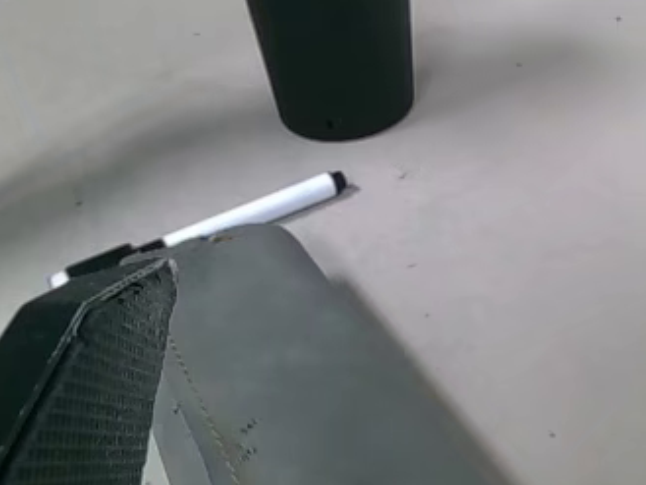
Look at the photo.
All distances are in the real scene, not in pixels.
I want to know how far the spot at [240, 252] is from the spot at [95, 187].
Straight line: 13.7 cm.
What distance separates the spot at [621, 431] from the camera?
It's 19.6 cm away.
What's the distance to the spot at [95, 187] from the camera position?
About 34.7 cm from the camera.
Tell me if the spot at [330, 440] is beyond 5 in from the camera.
Yes.
